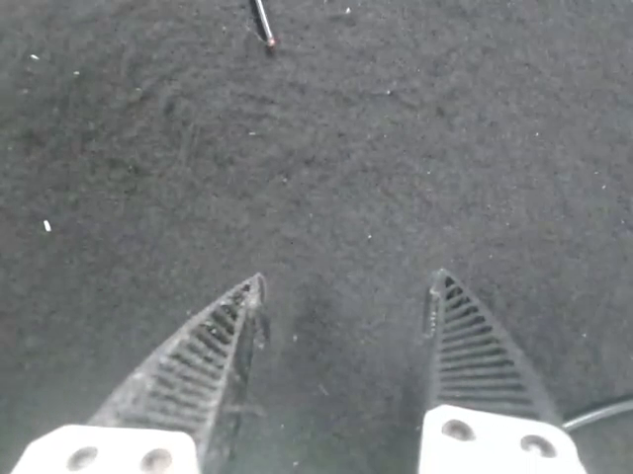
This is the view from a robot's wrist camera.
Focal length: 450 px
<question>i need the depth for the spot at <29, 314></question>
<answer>13.4 cm.</answer>
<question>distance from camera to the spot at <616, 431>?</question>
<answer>The camera is 15.4 cm from the spot at <616, 431>.</answer>
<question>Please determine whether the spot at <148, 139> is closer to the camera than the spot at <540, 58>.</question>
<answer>Yes.</answer>
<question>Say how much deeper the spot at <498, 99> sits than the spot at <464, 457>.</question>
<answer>Something like 9.4 cm.</answer>
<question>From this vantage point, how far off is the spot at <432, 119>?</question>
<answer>It's roughly 16.0 cm from the lens.</answer>
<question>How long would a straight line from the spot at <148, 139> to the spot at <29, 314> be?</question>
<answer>roughly 6.4 cm</answer>
